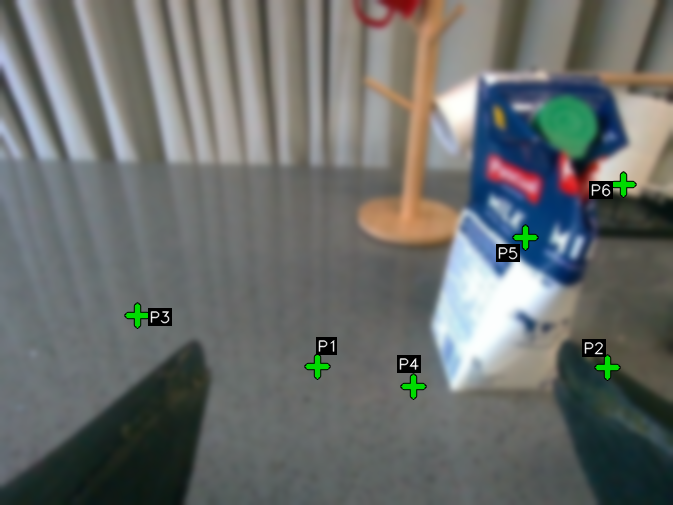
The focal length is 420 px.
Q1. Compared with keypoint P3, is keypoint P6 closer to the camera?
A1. No

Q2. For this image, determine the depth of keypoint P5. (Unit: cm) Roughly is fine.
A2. 23

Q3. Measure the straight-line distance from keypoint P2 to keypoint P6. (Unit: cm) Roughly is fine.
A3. 45

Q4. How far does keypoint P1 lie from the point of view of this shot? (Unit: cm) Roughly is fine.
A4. 31

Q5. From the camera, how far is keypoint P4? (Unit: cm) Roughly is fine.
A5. 30

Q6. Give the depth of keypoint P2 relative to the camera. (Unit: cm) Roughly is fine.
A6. 9

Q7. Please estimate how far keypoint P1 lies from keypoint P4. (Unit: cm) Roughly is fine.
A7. 7

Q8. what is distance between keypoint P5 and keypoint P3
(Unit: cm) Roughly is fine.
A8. 31

